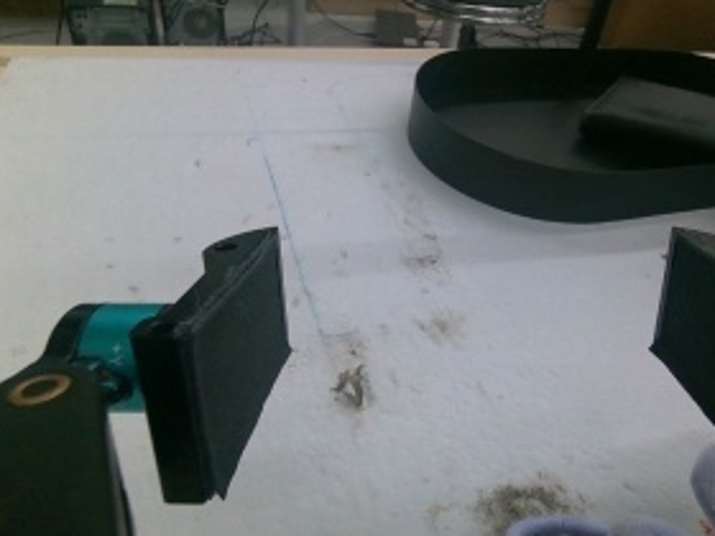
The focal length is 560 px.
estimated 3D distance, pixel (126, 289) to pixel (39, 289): 1 in.
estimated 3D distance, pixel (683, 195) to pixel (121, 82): 13 in.
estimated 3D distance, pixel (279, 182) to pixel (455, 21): 36 in.
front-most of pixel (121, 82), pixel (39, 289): Pixel (39, 289).
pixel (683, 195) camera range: 11 in.
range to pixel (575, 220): 10 in.
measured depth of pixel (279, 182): 11 in.
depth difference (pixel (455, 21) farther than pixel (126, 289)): 33 in.
